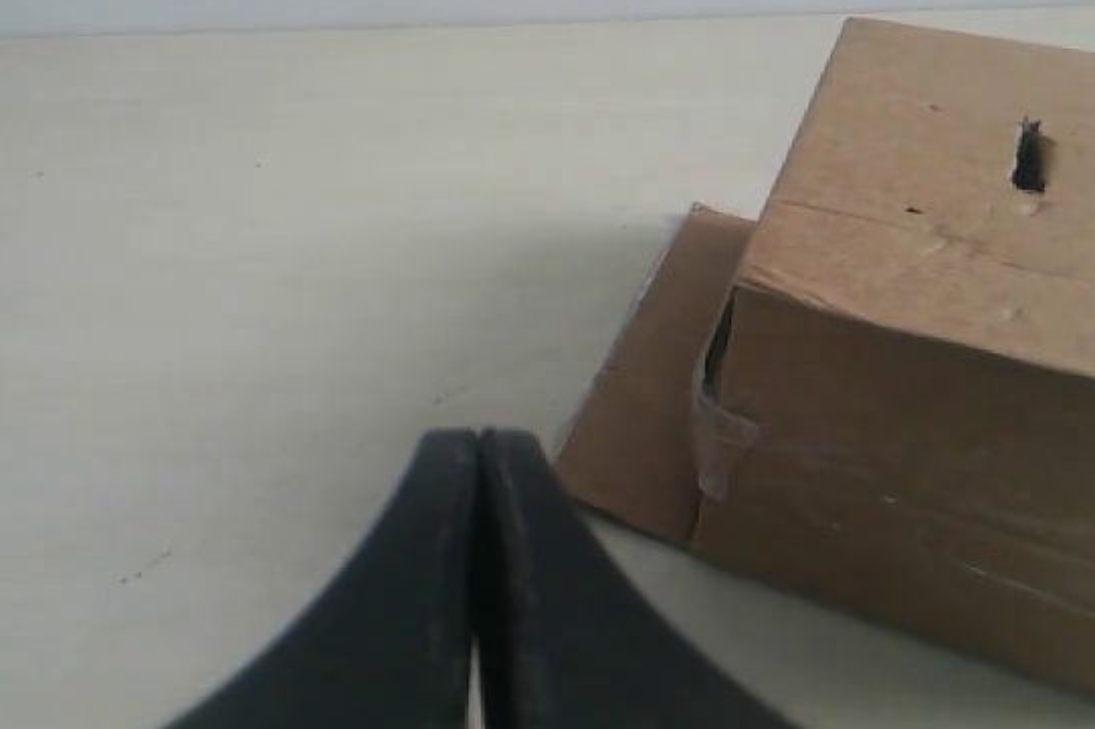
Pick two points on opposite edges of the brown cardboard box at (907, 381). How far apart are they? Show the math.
True span ≈ 21.6 cm
Opposite edges: (907, 27), (907, 629)
Apparent span = 629 - 27 = 602 px
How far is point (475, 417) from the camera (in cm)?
37.6
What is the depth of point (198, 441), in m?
0.369
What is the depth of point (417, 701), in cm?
6.5
